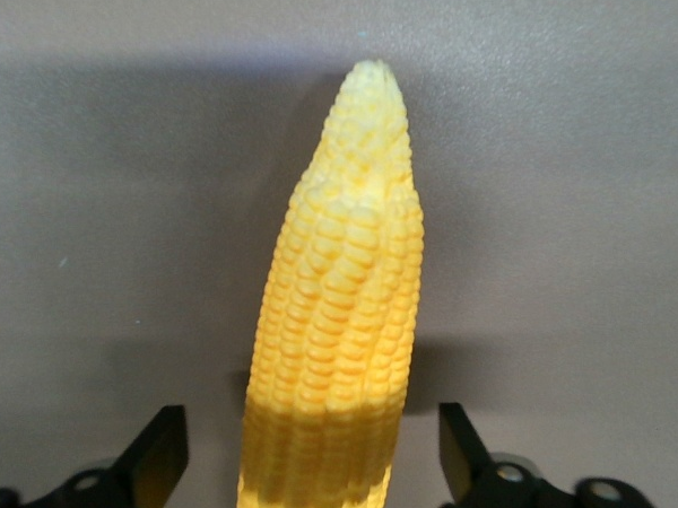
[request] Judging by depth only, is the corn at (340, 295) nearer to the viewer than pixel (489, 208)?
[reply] yep
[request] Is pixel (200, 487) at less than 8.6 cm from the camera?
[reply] nope
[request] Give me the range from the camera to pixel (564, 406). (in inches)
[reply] 6.4 in
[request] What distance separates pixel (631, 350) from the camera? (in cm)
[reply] 15.4 cm
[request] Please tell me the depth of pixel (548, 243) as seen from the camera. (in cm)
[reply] 14.1 cm
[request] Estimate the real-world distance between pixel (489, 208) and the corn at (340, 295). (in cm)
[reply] 6.4 cm
